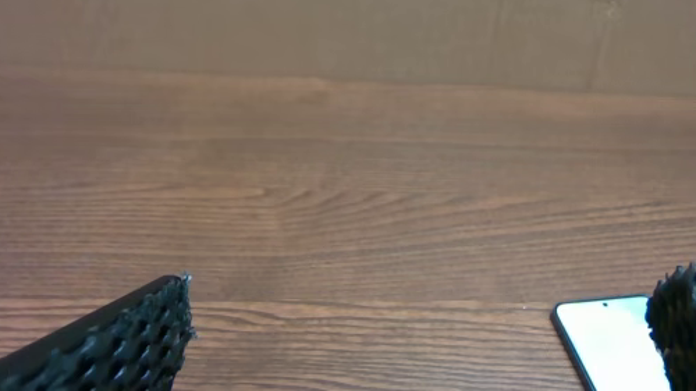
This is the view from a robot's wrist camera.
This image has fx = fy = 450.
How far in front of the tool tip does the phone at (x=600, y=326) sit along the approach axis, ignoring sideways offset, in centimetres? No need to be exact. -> The phone at (x=600, y=326): 14 cm.
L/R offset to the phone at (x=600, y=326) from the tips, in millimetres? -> Something like 123 mm to the right.
